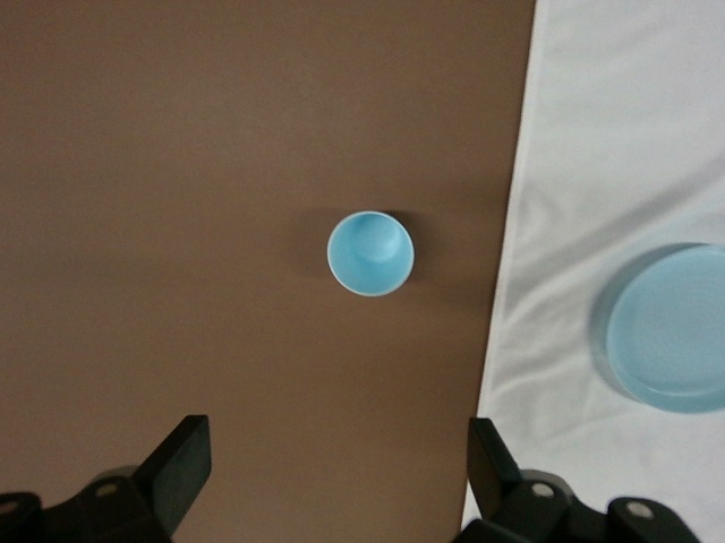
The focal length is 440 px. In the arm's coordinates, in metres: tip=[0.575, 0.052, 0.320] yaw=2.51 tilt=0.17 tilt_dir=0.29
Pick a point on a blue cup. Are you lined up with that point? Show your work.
Blue cup: pixel (372, 253)
Spot straight below the gripper: (385, 276)
Gap right in the image ≈ -0.015 m
Gap up in the image ≈ 0.019 m
Image right, in the arm's axes = (cos(yaw), sin(yaw)) = (cos(2.51), sin(2.51)) = (-0.807, 0.590)
Image up, in the arm's axes = (-sin(yaw), cos(yaw)) = (-0.590, -0.807)
Move = gap right * image right + gap up * image up = -0.015 * (-0.807, 0.590) + 0.019 * (-0.590, -0.807) = (0.001, -0.024) m
Goal = tip + move = (0.575, 0.052) + (0.001, -0.024) = (0.576, 0.028) m
Distance to move = sqrt(0.001^2 + (-0.024)^2) = 0.024 m
Lined up (within 0.02 m)? 0.024 >= 0.02, so no
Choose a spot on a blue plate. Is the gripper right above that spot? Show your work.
Blue plate: pixel (671, 329)
Spot straight below the gripper: (385, 276)
Gap right in the image ≈ 0.297 m
Gap up in the image ≈ -0.068 m
Image right, in the arm's axes = (cos(yaw), sin(yaw)) = (cos(2.51), sin(2.51)) = (-0.807, 0.590)
Image up, in the arm's axes = (-sin(yaw), cos(yaw)) = (-0.590, -0.807)
Move = gap right * image right + gap up * image up = 0.297 * (-0.807, 0.590) + (-0.068) * (-0.590, -0.807) = (-0.200, 0.230) m
Goal = tip + move = (0.575, 0.052) + (-0.200, 0.230) = (0.375, 0.282) m
Distance to move = sqrt((-0.200)^2 + 0.230^2) = 0.305 m
Lined up (within 0.02 m)? 0.305 >= 0.02, so no
